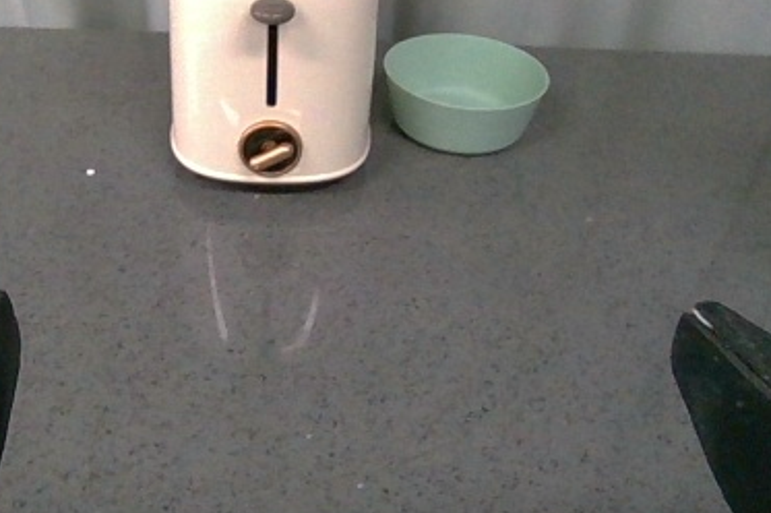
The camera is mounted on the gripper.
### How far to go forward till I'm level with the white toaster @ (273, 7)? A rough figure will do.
35 cm

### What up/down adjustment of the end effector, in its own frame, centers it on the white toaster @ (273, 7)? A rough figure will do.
down by 9 cm

